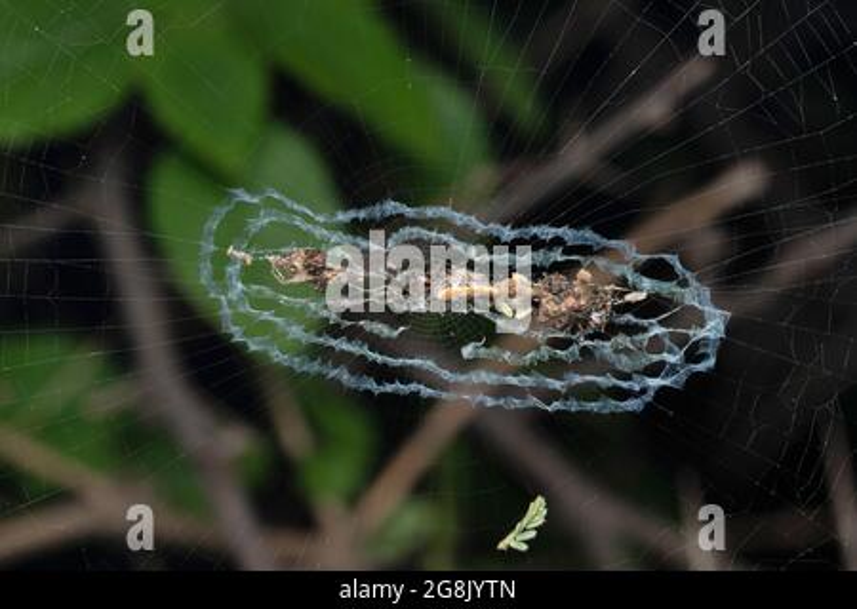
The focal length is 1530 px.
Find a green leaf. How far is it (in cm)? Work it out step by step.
Pixel: (208, 94)
Edge pixels: (176, 29), (242, 164)
Size in the image = √((242 - 176)² + (164 - 29)²) = 150 px
Actual size ≈ 2.0 cm
Distance from the camera = focal length × actual size / size in the image = 1530 × 2.0 / 150 = 20.4 cm
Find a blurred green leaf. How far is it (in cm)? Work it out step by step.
Pixel: (204, 195)
Edge pixels: (159, 240), (317, 155)
Size in the image = √((317 - 159)² + (240 - 155)²) = 179 px
Actual size ≈ 2.4 cm
Distance from the camera = focal length × actual size / size in the image = 1530 × 2.4 / 179 = 20.5 cm
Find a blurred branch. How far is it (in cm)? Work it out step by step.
Pixel: (168, 366)
Edge pixels: (103, 153), (252, 568)
Size in the image = √((252 - 103)² + (568 - 153)²) = 441 px
Actual size ≈ 6.4 cm
Distance from the camera = focal length × actual size / size in the image = 1530 × 6.4 / 441 = 22.2 cm
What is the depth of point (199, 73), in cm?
19.9
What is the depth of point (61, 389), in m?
0.219
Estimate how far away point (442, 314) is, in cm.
23.5
